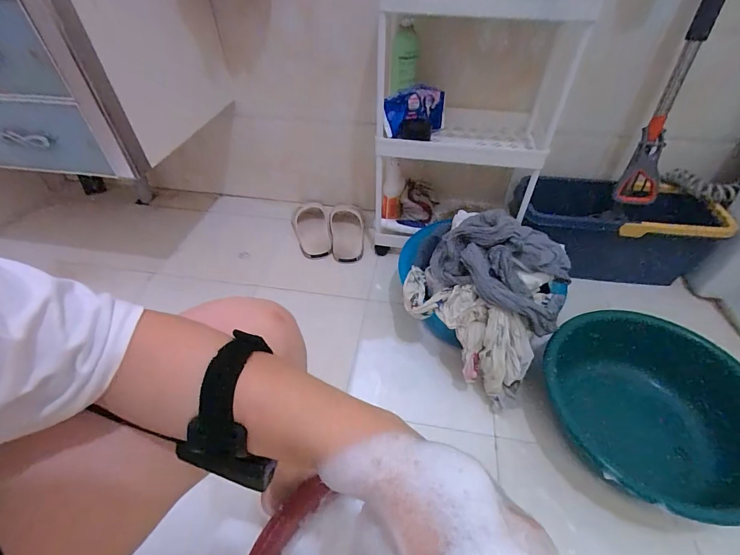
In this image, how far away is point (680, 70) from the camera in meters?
0.695

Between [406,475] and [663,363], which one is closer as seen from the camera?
[406,475]

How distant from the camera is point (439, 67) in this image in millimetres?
832

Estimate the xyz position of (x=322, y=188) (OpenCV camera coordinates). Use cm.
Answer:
(-15.5, -29.1, 119.7)

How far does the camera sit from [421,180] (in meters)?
1.056

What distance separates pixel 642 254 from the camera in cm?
90.9

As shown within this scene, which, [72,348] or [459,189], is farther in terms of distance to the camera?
[459,189]

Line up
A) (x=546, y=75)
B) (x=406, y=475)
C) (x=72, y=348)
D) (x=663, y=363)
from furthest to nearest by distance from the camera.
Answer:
(x=546, y=75), (x=663, y=363), (x=72, y=348), (x=406, y=475)

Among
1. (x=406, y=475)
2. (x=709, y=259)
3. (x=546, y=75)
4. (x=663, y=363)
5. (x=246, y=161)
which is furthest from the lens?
(x=246, y=161)

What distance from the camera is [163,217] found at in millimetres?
1285

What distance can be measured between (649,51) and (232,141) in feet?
3.705

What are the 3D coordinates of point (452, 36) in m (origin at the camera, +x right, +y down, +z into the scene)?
(0.166, -0.484, 0.739)

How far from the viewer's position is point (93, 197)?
4.071ft

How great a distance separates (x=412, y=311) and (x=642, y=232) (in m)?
0.565

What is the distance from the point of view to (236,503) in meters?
0.622

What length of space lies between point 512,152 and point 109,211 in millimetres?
1289

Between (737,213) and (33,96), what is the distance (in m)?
1.424

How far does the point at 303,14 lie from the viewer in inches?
28.99

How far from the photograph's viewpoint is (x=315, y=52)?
803 mm

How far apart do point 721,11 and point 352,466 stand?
915 mm

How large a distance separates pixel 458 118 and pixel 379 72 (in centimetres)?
22.5

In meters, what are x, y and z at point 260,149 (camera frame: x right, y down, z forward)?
(-0.343, -0.403, 1.155)

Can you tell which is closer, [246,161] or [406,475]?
[406,475]
